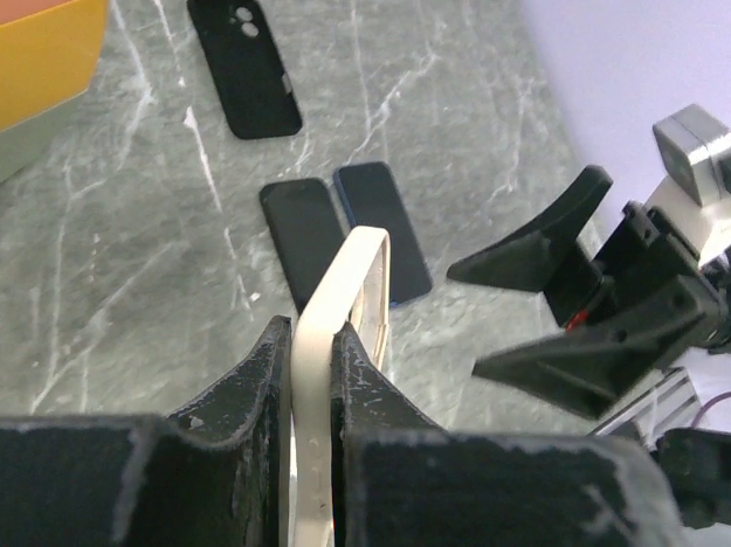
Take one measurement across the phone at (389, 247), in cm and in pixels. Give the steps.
True size ≈ 14.7 cm
Endpoints: (357, 165), (410, 300)
Size in pixels = √((410 − 357)² + (300 − 165)²) = 145 px
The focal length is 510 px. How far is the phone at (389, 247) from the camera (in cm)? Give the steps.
Distance = focal length × true size / size in pixels = 510 × 14.7 / 145 = 51.7 cm
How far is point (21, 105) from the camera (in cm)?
25.7
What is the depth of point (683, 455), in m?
0.494
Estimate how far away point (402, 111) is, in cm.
58.7
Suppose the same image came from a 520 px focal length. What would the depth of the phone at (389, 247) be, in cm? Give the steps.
Distance = focal length × true size / size in pixels = 520 × 14.7 / 145 = 52.7 cm
